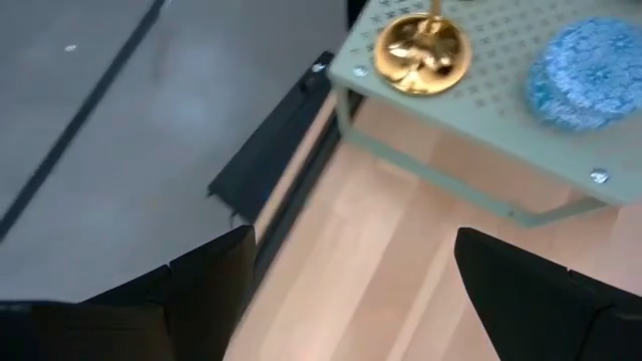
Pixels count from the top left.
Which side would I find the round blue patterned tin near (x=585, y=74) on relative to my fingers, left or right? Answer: right
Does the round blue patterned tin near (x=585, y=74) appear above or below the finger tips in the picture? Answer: above
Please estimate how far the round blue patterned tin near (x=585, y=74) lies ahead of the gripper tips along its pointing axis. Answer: about 9 centimeters
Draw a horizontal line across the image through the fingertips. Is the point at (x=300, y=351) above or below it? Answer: below
